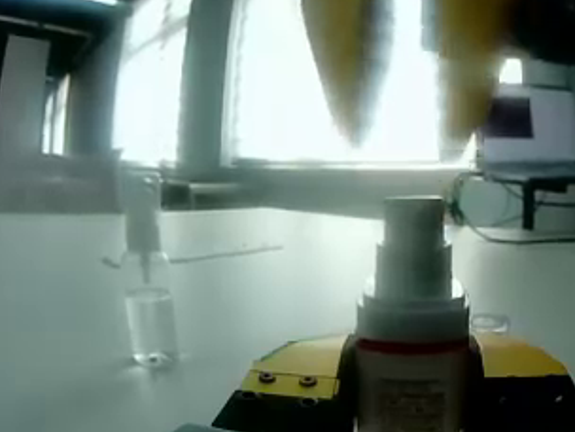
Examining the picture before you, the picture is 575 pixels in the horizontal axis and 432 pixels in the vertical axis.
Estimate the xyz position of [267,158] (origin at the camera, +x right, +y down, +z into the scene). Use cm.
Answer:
(-11.0, -30.5, 214.0)

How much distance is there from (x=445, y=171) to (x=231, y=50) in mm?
1602

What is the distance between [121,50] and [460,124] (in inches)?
178.17

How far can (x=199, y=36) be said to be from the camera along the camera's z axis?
2623 mm

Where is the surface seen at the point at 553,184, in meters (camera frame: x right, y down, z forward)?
(0.560, -0.055, 0.717)

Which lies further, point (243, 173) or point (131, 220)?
point (243, 173)

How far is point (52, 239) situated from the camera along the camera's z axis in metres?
0.656

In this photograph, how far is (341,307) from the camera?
364mm

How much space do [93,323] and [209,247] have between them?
38.1 centimetres

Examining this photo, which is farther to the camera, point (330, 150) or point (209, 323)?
point (330, 150)

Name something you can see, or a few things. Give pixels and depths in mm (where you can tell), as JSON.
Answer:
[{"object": "clear cover", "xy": [150, 323]}, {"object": "white pump bottle", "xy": [407, 427], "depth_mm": 91}, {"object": "lit screen", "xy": [528, 122], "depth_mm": 877}]

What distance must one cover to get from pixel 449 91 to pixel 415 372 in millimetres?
66

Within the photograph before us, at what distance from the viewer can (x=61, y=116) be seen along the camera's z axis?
14.999ft

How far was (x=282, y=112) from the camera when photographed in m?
2.035

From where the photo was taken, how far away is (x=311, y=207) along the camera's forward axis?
1.885m

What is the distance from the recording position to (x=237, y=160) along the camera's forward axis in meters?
2.343

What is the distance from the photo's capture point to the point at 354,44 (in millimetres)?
89

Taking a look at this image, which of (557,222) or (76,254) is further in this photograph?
(557,222)
